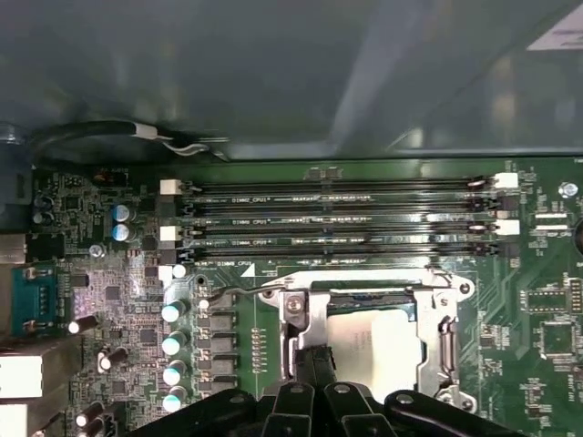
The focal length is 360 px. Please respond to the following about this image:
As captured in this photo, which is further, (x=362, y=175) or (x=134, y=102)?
(x=362, y=175)

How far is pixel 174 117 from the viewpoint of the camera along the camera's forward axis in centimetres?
12.3

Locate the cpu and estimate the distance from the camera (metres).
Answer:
(373, 341), 0.168 metres

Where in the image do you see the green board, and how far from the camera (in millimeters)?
(537, 301), 174 millimeters

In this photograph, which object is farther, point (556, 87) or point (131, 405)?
point (131, 405)

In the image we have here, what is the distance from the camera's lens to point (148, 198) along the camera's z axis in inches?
6.90

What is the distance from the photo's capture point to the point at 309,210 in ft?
0.569

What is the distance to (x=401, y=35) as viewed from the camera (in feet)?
0.229

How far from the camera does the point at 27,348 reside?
15.2cm

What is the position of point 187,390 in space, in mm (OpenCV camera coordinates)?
(-50, 81, 173)

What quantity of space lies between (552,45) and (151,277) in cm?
17.0

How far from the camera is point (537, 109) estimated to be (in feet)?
0.366

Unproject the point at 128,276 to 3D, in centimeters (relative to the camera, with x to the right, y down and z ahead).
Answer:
(-7.8, 2.6, 17.4)

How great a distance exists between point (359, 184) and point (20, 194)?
0.462ft

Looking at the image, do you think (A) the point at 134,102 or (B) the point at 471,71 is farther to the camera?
(A) the point at 134,102

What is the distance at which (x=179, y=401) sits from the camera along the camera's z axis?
17.0 centimetres

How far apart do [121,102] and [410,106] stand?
0.087 meters

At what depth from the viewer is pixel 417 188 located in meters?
0.173

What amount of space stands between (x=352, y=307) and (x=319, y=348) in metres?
0.025
